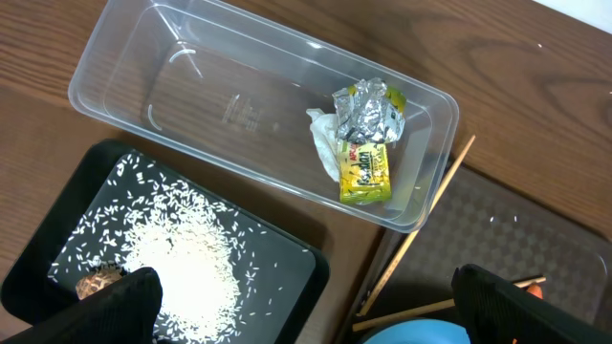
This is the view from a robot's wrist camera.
**gap between jaw tips and the shallow black tray at pixel (286, 268)? Use a full sentence.**
The shallow black tray at pixel (286, 268) is located 26.2 centimetres from the end effector's fingertips.

**How far ahead of the fingertips, in the direction they point, is the loose white rice at pixel (182, 258)? Use a full sentence.**
The forward offset of the loose white rice at pixel (182, 258) from the gripper's fingertips along the tool axis is 18.9 centimetres.

**Left or right: which way must the jaws travel to line up with the loose white rice at pixel (182, 258)? Use a full sentence.**
To grasp the loose white rice at pixel (182, 258), the jaws have to slide left.

**Along the tool's pointing axis, how far past the tip is the white paper wad at pixel (325, 143)? Use a full sentence.**
The fingertips would come level with the white paper wad at pixel (325, 143) after a forward move of 25.0 centimetres.

**Find the left/right offset of the white paper wad at pixel (325, 143) relative to the tips of the gripper. Use a full sentence.**
The lateral move that lines the hand up with the white paper wad at pixel (325, 143) is 1.9 centimetres to the right.

